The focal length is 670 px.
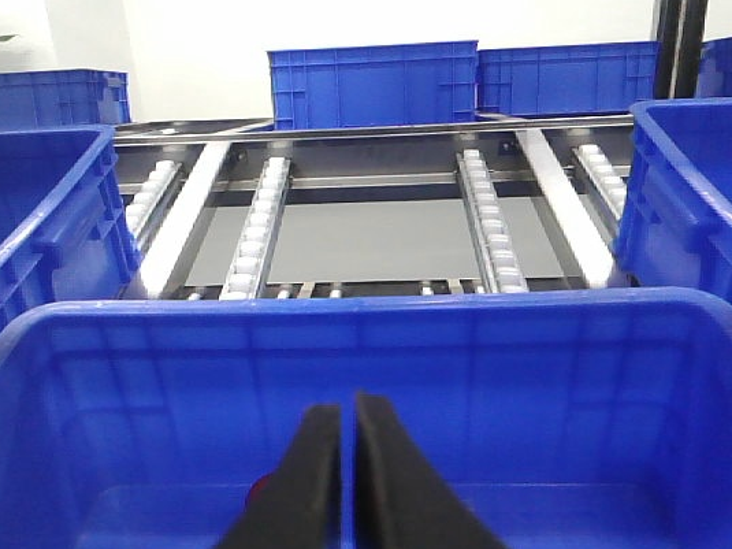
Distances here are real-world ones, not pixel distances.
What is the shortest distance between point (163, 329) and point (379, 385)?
14.3 centimetres

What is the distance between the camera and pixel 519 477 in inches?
19.18

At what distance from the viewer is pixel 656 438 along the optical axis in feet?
1.51

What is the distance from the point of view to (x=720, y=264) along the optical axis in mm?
517

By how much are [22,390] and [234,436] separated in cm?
14.1

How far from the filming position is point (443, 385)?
441 millimetres

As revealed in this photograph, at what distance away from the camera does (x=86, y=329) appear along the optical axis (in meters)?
0.42

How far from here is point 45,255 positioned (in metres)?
0.53

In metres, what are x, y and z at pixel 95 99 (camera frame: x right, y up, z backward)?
(-0.702, 0.454, -1.720)

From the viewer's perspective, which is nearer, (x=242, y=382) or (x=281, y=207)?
(x=242, y=382)

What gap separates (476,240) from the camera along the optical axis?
2.716ft

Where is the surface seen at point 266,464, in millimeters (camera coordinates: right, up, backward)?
(-72, -136, -483)

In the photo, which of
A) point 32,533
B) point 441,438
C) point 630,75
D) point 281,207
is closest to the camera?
point 32,533

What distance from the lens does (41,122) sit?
1.71 meters

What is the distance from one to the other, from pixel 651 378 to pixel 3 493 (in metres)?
0.39

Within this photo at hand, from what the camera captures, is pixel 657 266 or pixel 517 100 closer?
pixel 657 266

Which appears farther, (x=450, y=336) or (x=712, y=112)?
(x=712, y=112)

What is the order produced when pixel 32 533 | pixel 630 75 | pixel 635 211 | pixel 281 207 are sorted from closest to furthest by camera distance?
1. pixel 32 533
2. pixel 635 211
3. pixel 281 207
4. pixel 630 75

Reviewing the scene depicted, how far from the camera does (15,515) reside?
38.6 cm

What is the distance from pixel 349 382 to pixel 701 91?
5.443 feet

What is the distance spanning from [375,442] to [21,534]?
380 millimetres

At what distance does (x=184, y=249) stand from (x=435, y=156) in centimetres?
46.2

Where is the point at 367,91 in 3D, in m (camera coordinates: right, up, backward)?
(0.003, 0.383, -1.405)
